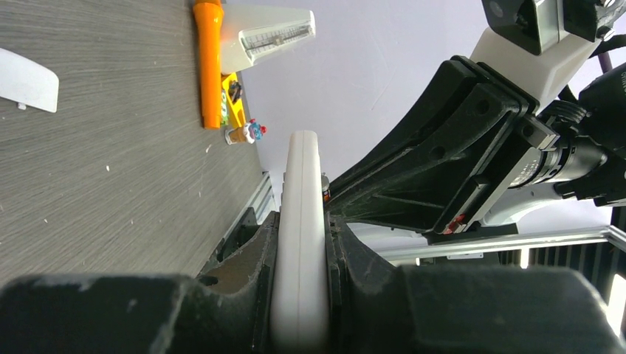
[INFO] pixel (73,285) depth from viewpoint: 3.3 centimeters
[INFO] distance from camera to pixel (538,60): 16.0 centimeters
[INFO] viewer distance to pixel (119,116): 33.6 centimeters
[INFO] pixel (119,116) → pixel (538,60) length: 36.5 centimeters
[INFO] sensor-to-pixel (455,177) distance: 19.2 centimeters
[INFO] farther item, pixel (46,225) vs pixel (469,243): Pixel (469,243)
